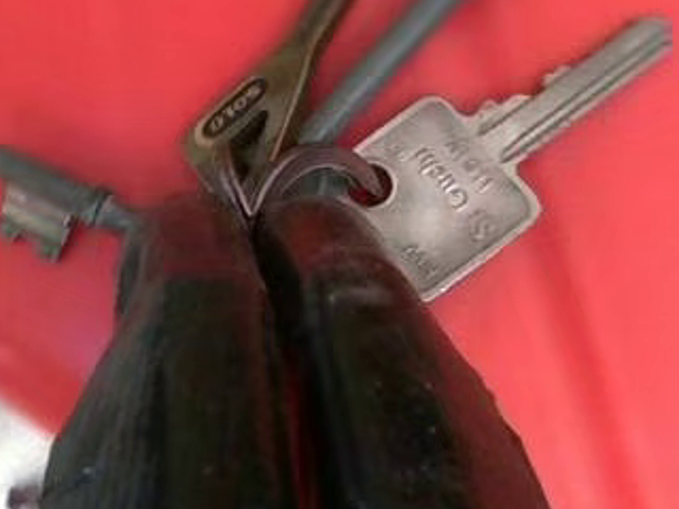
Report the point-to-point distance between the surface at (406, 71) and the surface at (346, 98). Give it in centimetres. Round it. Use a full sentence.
From the surface at (406, 71) to the surface at (346, 98) it is 1 cm.

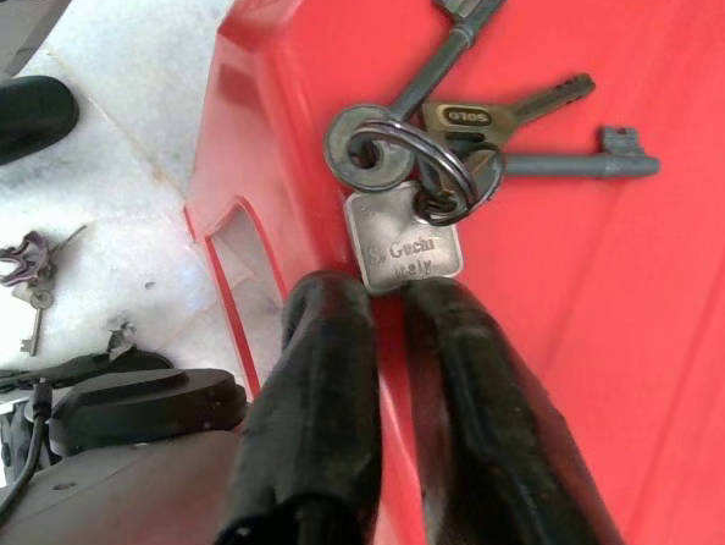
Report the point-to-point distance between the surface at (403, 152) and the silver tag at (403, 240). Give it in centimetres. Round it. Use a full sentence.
From the surface at (403, 152) to the silver tag at (403, 240) it is 2 cm.

